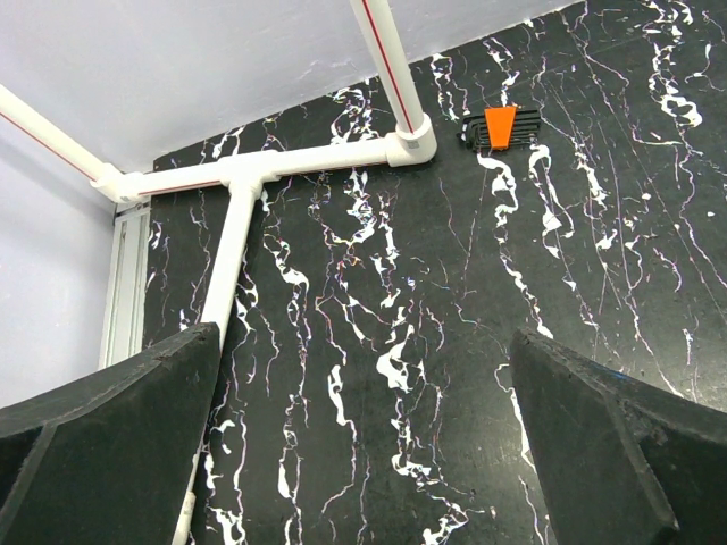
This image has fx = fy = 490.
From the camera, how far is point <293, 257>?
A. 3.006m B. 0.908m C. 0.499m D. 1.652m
C
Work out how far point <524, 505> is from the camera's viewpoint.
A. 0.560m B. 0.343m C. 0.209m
B
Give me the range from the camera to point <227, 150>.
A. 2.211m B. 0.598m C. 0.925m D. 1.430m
B
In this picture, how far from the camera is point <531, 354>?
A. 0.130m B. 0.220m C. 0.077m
A
